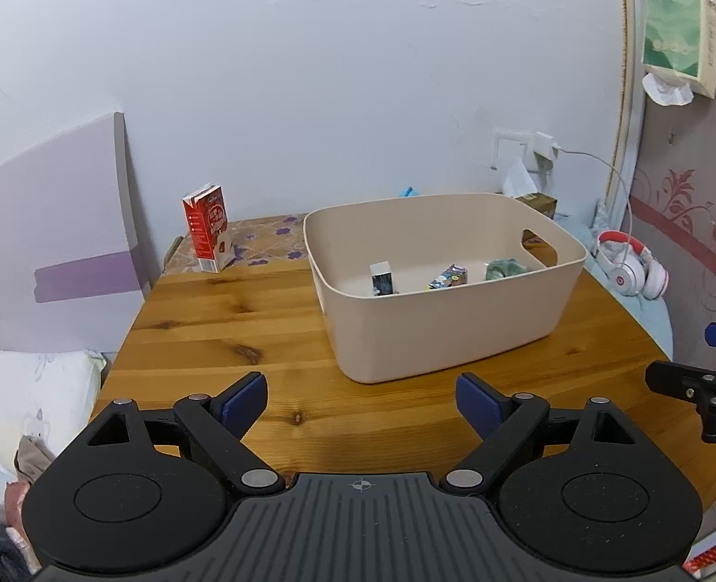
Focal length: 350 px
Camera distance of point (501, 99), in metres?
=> It's 0.609m away.
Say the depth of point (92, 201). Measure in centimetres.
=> Maybe 54.8cm.
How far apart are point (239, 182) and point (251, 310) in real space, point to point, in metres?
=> I'd say 0.344m.
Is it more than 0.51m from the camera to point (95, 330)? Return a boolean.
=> true
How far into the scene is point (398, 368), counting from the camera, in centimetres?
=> Somewhere near 32.1cm.
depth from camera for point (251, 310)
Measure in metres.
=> About 0.447m.
